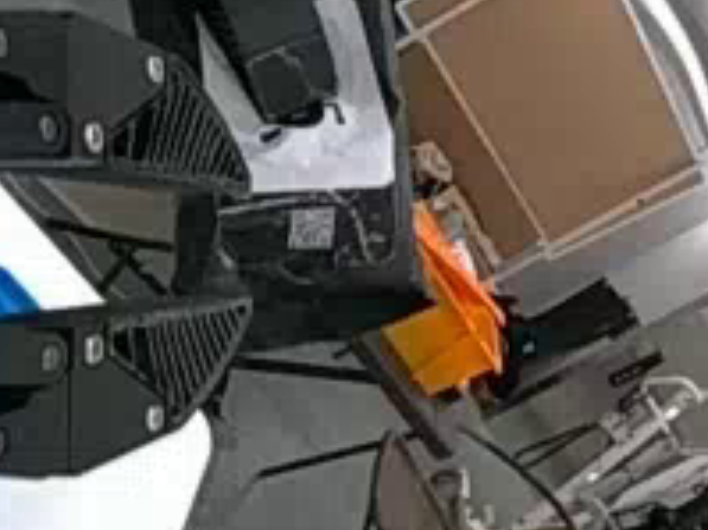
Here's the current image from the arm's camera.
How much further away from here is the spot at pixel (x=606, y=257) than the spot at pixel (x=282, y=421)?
Taking the spot at pixel (x=282, y=421) as the reference, the spot at pixel (x=606, y=257) is farther away by 8.1 feet.
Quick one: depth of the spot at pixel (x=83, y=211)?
In camera coordinates, the spot at pixel (x=83, y=211) has a depth of 7.0 feet.
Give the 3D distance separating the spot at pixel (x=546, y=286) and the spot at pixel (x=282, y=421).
The spot at pixel (x=546, y=286) and the spot at pixel (x=282, y=421) are 9.9 feet apart.
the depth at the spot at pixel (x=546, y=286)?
Relative to the camera, the spot at pixel (x=546, y=286) sits at a depth of 17.1 feet.
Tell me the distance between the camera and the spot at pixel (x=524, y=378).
Along the camera's viewing axis, the spot at pixel (x=524, y=378) is 16.5 feet out.
